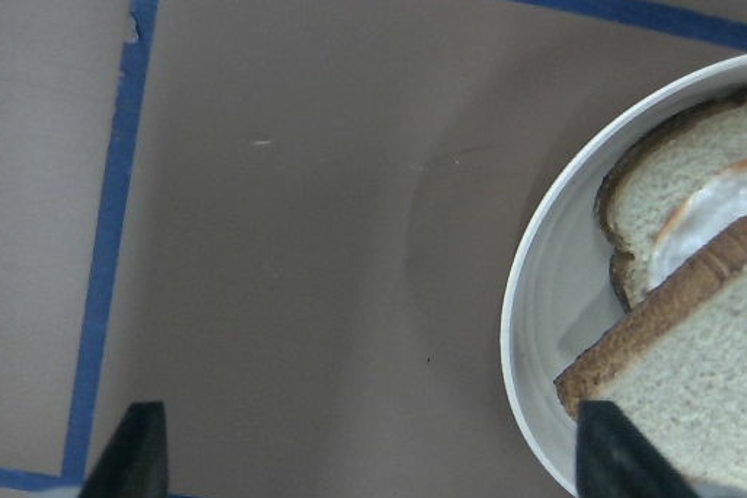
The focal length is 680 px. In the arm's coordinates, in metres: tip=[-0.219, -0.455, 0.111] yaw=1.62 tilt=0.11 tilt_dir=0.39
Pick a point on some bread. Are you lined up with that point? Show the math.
Bread: at (685, 363)
Spot straight below the gripper: (334, 260)
Error right in the image ≈ 0.123 m
Error up in the image ≈ -0.029 m
Image right, in the arm's axes = (cos(yaw), sin(yaw)) = (cos(1.62), sin(1.62)) = (-0.049, 0.999)
Image up, in the arm's axes = (-sin(yaw), cos(yaw)) = (-0.999, -0.049)
Move = error right × image right + error up × image up = 0.123 × (-0.049, 0.999) + (-0.029) × (-0.999, -0.049) = (0.023, 0.124) m
Target = tip + move = (-0.219, -0.455) + (0.023, 0.124) = (-0.196, -0.331) m
Length of the move = √(0.023² + 0.124²) = 0.126 m
Lined up (within 0.02 m)? 0.126 ≥ 0.02, so no
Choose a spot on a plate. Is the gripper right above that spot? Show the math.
Plate: at (559, 302)
Spot straight below the gripper: (334, 260)
Error right in the image ≈ 0.088 m
Error up in the image ≈ -0.017 m
Image right, in the arm's axes = (cos(yaw), sin(yaw)) = (cos(1.62), sin(1.62)) = (-0.049, 0.999)
Image up, in the arm's axes = (-sin(yaw), cos(yaw)) = (-0.999, -0.049)
Move = error right × image right + error up × image up = 0.088 × (-0.049, 0.999) + (-0.017) × (-0.999, -0.049) = (0.013, 0.089) m
Target = tip + move = (-0.219, -0.455) + (0.013, 0.089) = (-0.206, -0.366) m
Length of the move = √(0.013² + 0.089²) = 0.090 m
Lined up (within 0.02 m)? 0.090 ≥ 0.02, so no
